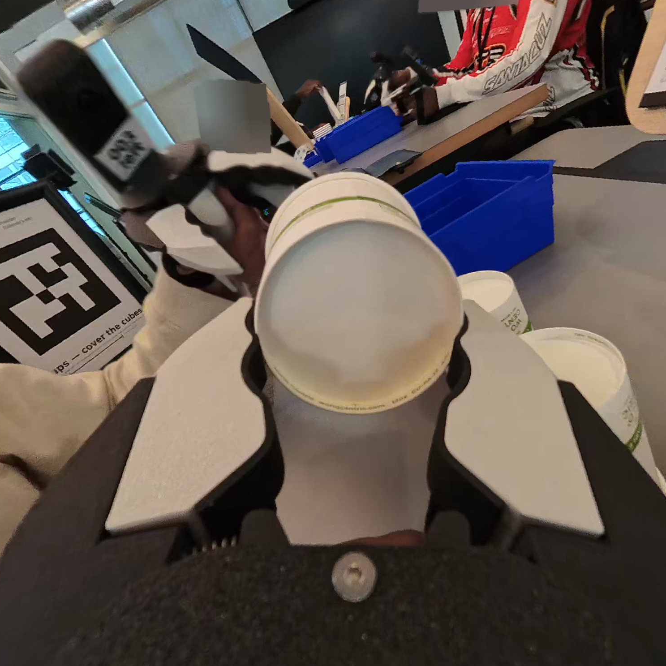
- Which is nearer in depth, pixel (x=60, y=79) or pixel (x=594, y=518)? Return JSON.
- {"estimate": "pixel (x=594, y=518)"}
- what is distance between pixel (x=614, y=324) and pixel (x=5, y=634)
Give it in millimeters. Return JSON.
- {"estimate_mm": 391}
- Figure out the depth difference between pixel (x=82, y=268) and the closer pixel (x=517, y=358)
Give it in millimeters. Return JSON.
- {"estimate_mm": 548}
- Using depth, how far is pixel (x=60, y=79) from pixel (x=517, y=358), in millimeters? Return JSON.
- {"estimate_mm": 291}
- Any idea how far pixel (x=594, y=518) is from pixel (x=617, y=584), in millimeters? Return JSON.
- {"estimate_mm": 10}
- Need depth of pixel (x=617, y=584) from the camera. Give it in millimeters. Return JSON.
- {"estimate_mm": 50}
